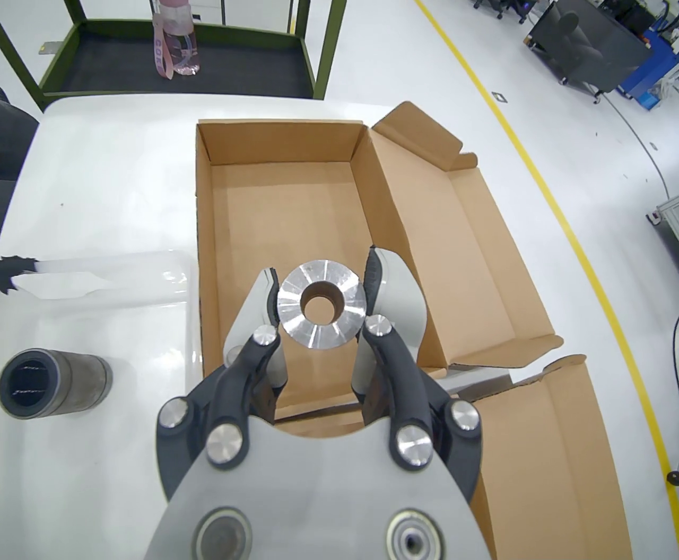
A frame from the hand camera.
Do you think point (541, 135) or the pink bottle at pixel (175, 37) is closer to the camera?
the pink bottle at pixel (175, 37)
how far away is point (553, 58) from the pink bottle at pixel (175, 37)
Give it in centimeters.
341.9 cm
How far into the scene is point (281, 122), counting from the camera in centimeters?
30.8 cm
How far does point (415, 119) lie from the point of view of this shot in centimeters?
34.5 cm
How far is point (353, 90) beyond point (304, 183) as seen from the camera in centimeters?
107.3 cm
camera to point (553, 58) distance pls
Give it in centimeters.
223.9 cm
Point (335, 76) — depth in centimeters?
144.8 cm
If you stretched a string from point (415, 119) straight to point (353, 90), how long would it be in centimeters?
136.7 cm
